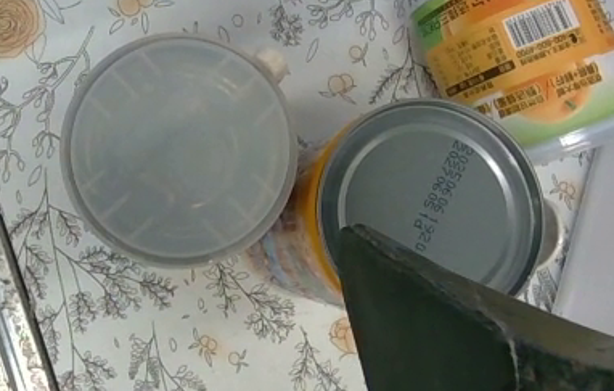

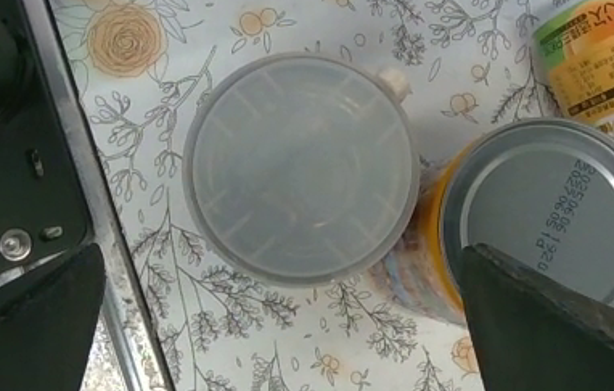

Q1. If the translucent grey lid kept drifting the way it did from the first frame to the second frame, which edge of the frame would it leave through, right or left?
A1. right

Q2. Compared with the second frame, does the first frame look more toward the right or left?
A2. right

